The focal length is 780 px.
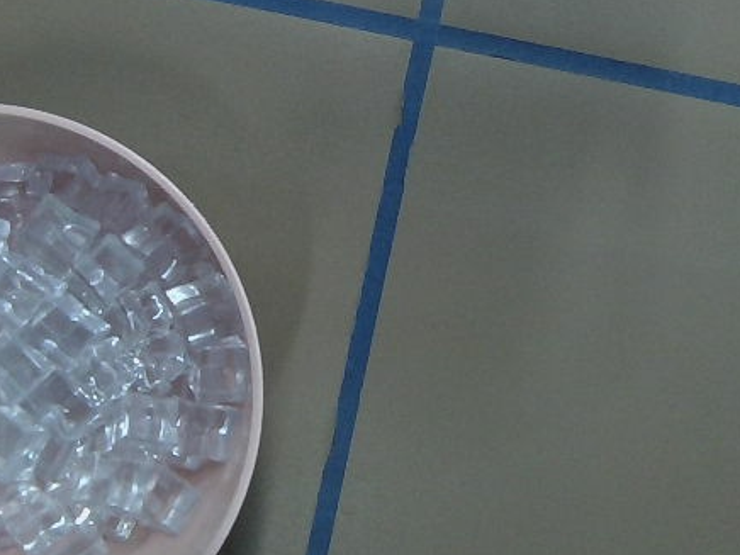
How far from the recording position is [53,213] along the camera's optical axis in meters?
0.31

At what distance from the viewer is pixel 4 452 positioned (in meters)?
0.32

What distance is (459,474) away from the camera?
0.37 meters

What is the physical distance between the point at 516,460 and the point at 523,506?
0.02m

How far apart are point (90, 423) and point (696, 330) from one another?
0.27 m

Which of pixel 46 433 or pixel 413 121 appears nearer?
pixel 46 433

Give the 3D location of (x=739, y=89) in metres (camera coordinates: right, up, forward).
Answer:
(0.171, 0.087, 0.359)

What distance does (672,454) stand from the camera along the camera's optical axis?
14.57 inches

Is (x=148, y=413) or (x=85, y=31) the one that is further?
(x=85, y=31)

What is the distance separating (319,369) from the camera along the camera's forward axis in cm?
36.9

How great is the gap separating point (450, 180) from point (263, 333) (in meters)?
0.11

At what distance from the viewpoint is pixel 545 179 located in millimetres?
363

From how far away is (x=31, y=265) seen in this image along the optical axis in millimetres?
312

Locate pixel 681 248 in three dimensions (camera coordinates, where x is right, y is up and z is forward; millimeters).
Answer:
(145, 14, 364)

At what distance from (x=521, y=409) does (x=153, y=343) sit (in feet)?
0.56

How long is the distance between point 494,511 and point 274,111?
0.699 feet

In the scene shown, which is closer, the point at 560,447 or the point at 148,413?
the point at 148,413

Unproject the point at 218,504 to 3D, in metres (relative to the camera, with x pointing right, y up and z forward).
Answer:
(-0.059, -0.087, 0.308)

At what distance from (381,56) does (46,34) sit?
0.514 ft

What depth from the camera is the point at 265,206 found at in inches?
14.36

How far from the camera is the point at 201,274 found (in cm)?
31.3
